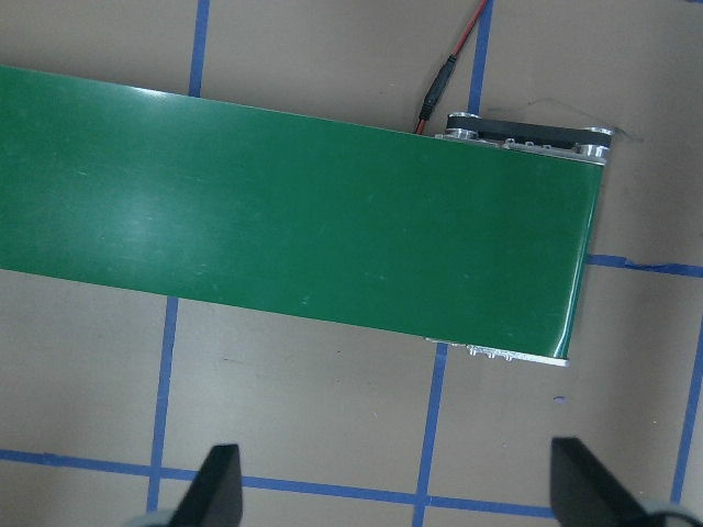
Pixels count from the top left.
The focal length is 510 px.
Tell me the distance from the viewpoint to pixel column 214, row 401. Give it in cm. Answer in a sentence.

From the viewpoint of this photo, pixel column 214, row 401 is 46.0 centimeters away.

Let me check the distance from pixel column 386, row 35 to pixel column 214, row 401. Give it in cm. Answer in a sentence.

The Euclidean distance from pixel column 386, row 35 to pixel column 214, row 401 measures 35.8 centimeters.

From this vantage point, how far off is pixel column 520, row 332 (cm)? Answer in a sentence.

The camera is separated from pixel column 520, row 332 by 39.4 centimeters.

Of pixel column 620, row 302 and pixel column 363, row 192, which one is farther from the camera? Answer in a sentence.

Given pixel column 363, row 192 and pixel column 620, row 302, the farther one from the lens is pixel column 620, row 302.

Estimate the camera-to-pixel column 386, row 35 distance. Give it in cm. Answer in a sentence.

The distance between the lens and pixel column 386, row 35 is 44.0 centimeters.

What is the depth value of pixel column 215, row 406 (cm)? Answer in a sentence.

Pixel column 215, row 406 sits 46.0 centimeters from the camera.

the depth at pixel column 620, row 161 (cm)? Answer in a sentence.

Measured from the camera, pixel column 620, row 161 is 45.2 centimeters away.

